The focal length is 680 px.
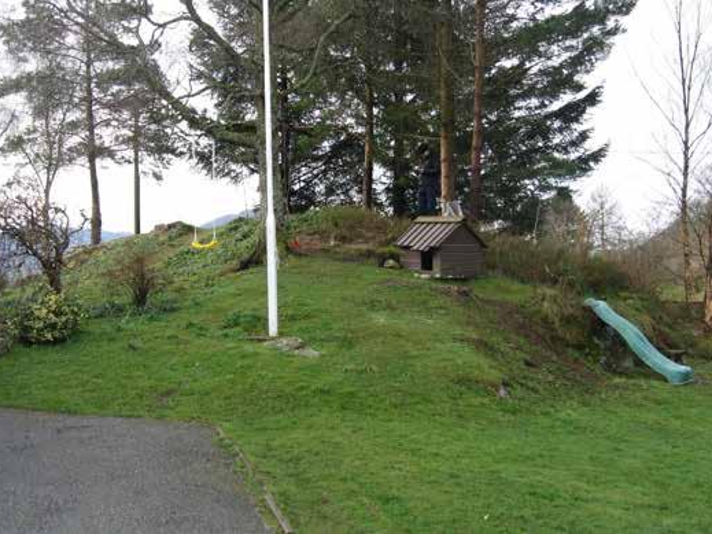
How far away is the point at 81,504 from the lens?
4.74 m

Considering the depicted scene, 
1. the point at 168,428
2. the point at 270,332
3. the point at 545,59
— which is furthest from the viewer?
the point at 545,59

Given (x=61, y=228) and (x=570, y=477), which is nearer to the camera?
(x=570, y=477)

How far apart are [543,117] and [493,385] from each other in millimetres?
16399

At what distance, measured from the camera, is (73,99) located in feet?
46.4

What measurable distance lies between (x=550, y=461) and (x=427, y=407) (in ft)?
6.26

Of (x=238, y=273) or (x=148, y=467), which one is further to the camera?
(x=238, y=273)

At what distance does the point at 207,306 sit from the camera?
1220 cm

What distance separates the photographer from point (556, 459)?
6422 mm

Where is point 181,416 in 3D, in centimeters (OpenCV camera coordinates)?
(-187, 160, 728)

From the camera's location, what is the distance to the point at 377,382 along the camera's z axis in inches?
334

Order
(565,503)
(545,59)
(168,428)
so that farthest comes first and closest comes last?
(545,59), (168,428), (565,503)

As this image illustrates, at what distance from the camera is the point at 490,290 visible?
14482 millimetres

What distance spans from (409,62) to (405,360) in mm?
14150

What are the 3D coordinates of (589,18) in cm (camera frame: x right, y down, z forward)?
(602, -641, 1773)

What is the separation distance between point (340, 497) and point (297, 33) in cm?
1348

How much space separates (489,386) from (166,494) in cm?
486

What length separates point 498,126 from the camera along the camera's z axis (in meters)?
23.1

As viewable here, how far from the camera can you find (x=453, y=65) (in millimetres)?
19012

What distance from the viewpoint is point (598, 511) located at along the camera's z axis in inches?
195

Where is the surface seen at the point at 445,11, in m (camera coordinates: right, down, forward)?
(2.16, -6.18, 16.55)

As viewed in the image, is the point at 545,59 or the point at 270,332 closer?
the point at 270,332

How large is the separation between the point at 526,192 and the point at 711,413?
15773mm
